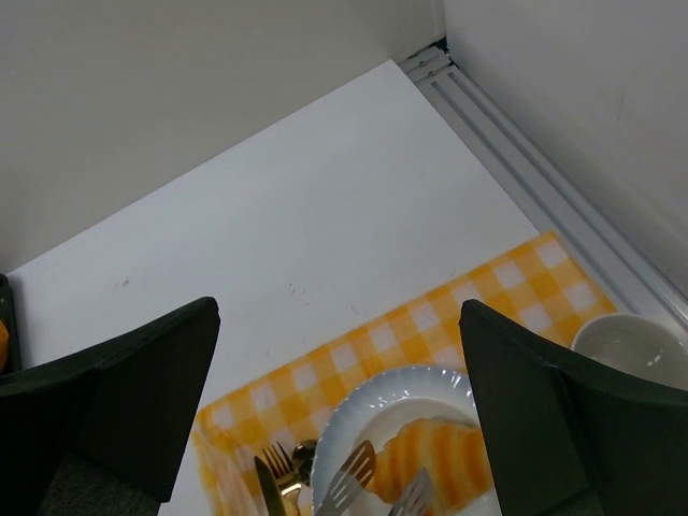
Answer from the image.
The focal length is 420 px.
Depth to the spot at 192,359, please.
~12.9 centimetres

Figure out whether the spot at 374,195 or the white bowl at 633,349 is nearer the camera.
The white bowl at 633,349

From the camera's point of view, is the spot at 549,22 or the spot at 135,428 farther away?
The spot at 549,22

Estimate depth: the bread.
~34.7 centimetres

